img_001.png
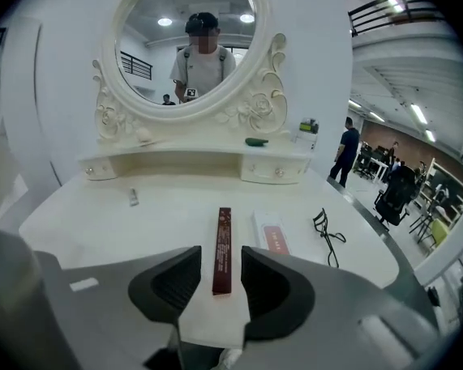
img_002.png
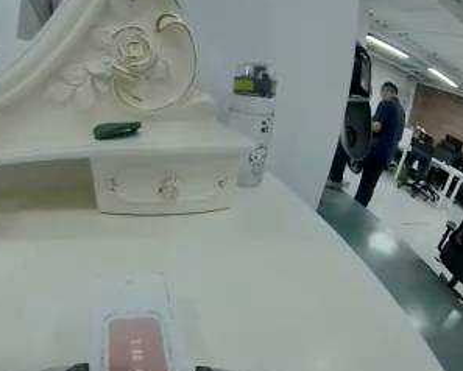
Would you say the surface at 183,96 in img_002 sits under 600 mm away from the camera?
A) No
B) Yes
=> B) Yes
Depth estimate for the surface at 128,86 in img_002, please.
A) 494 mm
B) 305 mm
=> B) 305 mm
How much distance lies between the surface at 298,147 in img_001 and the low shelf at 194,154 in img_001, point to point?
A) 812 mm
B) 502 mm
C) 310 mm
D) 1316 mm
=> C) 310 mm
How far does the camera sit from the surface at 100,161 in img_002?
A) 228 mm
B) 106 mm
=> A) 228 mm
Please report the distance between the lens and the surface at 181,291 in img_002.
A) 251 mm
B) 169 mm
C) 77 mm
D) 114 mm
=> B) 169 mm
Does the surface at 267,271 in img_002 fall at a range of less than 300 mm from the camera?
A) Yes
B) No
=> A) Yes
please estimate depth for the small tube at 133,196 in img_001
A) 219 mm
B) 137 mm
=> A) 219 mm
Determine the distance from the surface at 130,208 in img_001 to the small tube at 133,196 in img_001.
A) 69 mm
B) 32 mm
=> B) 32 mm
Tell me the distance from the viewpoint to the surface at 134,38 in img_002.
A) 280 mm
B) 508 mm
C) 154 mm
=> A) 280 mm
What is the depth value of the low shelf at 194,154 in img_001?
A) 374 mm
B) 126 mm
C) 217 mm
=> A) 374 mm
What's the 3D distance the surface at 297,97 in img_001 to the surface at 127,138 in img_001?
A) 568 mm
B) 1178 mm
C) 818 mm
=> A) 568 mm
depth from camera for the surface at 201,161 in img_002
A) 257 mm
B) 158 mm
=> A) 257 mm
